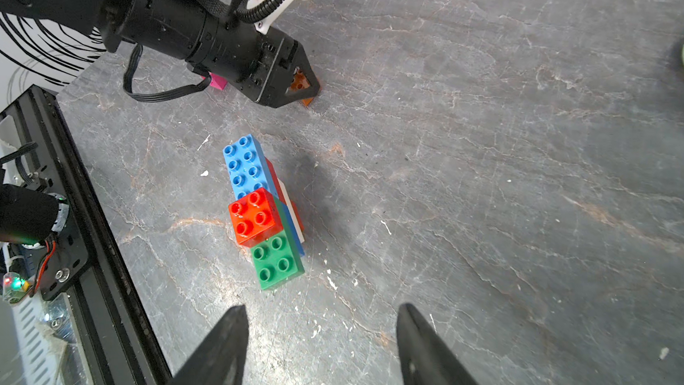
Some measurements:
- distance, fingertips to the green brick @ (275, 255) (mm): 124
- fingertip-to-blue brick @ (244, 157) lateral offset (mm): 71 left
- viewer distance to the red two-by-two brick @ (255, 217) (mm): 204
